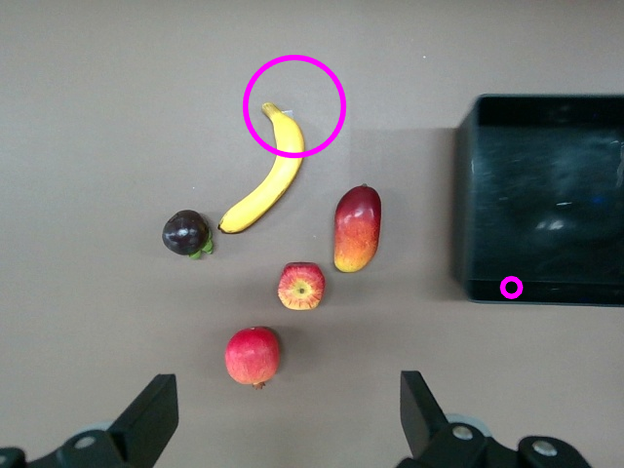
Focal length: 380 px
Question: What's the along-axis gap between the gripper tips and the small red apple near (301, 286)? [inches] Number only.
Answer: 13.3

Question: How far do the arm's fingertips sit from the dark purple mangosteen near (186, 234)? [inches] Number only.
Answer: 15.0

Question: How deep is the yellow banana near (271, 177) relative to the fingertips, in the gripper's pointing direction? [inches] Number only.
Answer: 14.3

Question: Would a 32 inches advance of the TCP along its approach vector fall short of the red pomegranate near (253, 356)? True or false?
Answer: false

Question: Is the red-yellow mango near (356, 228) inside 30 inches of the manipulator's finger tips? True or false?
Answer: true

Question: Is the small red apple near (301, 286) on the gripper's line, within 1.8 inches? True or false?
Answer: true

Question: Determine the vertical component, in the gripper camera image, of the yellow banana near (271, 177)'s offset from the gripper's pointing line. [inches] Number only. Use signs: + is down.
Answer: -4.5

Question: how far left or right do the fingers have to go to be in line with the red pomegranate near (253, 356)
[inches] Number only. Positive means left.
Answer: 2.9

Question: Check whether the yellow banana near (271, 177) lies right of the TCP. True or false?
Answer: false

